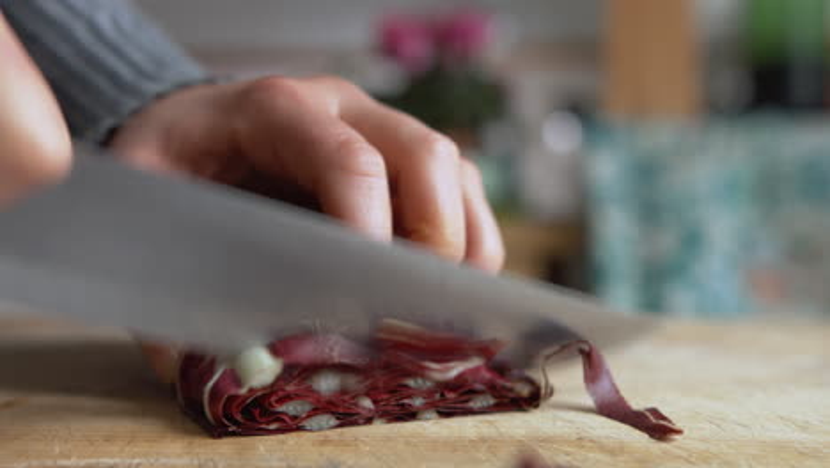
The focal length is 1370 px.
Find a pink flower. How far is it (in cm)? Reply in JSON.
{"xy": [408, 41], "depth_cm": 93.6}
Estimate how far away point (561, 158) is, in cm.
106.0
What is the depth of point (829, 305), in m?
0.96
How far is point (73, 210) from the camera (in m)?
0.33
